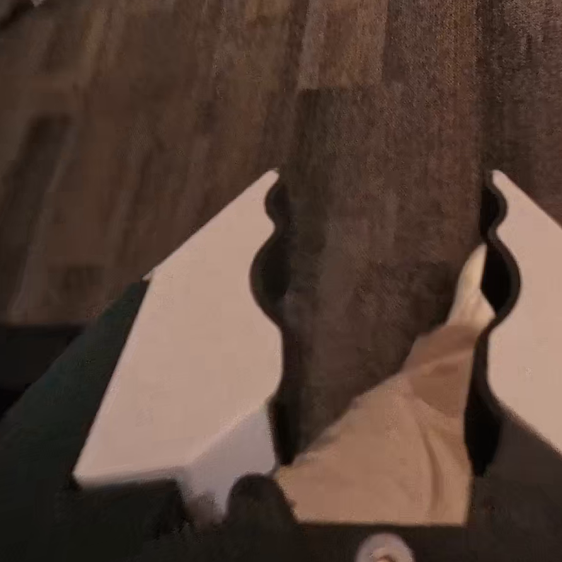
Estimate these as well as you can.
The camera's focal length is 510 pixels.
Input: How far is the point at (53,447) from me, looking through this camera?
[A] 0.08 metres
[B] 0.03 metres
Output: A
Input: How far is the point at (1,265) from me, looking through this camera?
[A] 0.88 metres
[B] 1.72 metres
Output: B
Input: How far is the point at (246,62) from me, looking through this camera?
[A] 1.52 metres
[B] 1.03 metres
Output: A
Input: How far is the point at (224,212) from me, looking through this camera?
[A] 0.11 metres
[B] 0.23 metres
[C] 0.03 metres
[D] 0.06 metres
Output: A
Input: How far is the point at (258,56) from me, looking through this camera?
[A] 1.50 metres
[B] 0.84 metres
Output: A
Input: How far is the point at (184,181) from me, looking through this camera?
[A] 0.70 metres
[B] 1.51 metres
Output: B
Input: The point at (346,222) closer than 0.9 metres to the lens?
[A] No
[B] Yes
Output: A
